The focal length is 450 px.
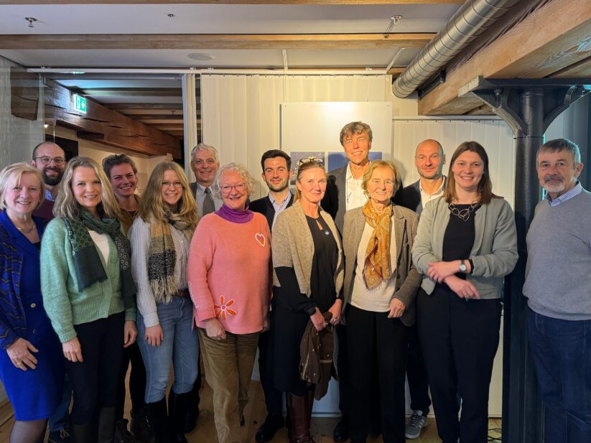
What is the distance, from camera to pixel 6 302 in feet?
6.92

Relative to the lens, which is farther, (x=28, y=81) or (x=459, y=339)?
(x=28, y=81)

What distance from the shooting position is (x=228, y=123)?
412 cm

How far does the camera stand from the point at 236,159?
4172 mm

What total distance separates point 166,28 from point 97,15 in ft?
1.44

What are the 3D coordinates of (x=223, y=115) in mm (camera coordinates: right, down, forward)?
(-657, -974, 4103)

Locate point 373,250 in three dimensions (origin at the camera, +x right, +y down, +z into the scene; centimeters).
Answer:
(42, 16, 247)

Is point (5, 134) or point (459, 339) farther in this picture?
point (5, 134)

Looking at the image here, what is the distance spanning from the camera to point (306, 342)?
2.38m

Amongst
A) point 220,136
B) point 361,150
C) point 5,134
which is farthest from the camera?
point 220,136

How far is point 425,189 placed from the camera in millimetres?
3010

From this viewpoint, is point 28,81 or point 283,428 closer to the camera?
point 283,428

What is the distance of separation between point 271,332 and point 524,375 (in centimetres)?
150

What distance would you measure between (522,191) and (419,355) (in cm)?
120

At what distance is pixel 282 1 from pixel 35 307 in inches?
78.9

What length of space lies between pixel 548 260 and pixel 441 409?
99cm

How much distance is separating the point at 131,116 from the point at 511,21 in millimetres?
5333

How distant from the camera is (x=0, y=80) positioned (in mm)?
3512

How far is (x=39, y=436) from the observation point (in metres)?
2.24

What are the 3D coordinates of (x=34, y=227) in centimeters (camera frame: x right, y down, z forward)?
(-133, 3, 229)

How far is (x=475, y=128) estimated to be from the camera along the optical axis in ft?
13.9

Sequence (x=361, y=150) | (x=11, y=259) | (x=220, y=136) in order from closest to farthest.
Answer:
(x=11, y=259) < (x=361, y=150) < (x=220, y=136)

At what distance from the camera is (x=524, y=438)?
265 centimetres
